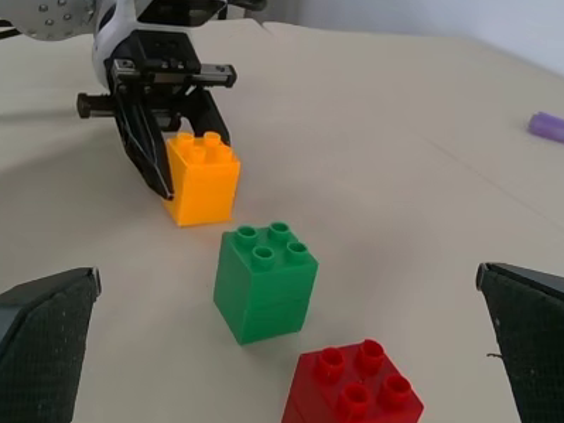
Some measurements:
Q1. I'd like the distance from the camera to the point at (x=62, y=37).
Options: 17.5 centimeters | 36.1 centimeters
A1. 36.1 centimeters

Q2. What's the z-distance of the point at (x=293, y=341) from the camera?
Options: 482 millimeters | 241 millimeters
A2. 241 millimeters

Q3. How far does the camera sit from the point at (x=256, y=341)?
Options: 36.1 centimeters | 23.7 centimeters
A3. 23.7 centimeters

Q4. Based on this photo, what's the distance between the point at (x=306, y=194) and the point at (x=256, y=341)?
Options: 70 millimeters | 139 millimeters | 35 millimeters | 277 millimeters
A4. 139 millimeters

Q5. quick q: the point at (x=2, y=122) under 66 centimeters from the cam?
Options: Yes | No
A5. Yes

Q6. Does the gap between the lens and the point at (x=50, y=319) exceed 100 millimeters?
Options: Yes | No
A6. No

